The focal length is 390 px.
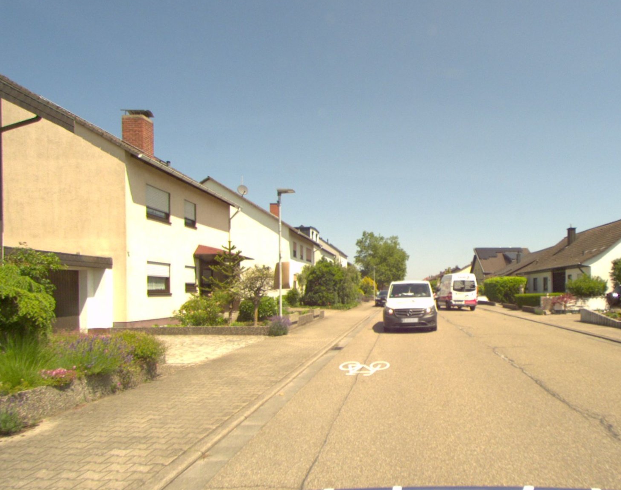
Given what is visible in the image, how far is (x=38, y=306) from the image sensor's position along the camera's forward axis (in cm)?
668

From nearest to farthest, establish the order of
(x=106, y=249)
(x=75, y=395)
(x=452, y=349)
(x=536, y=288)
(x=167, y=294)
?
1. (x=75, y=395)
2. (x=452, y=349)
3. (x=106, y=249)
4. (x=167, y=294)
5. (x=536, y=288)

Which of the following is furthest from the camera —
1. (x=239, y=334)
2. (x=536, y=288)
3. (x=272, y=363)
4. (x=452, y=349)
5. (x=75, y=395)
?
(x=536, y=288)

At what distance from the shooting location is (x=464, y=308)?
2422cm

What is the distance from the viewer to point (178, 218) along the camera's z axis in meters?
17.7

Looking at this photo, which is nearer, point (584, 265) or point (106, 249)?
point (106, 249)

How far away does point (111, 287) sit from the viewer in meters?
14.6

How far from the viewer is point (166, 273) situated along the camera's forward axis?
16.7 m

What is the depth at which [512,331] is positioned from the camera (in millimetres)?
13191

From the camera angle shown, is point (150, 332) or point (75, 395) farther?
point (150, 332)

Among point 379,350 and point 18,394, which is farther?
point 379,350

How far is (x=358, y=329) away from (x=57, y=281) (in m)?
9.85

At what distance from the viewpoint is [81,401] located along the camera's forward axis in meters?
5.64

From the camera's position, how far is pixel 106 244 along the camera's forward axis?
14799 millimetres

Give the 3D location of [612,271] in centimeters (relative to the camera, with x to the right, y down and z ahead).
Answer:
(2022, 160, 2226)

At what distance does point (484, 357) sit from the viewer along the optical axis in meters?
8.18

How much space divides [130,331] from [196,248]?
5.41m

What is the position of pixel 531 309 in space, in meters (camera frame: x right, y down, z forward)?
(13.50, 3.86, 21.12)

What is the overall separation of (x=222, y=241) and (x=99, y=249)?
7049mm

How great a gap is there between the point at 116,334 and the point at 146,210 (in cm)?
455

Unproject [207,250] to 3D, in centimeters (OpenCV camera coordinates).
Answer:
(-420, 38, 1874)

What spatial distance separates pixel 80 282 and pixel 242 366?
26.8ft

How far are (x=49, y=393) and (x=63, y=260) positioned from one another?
8.66 metres
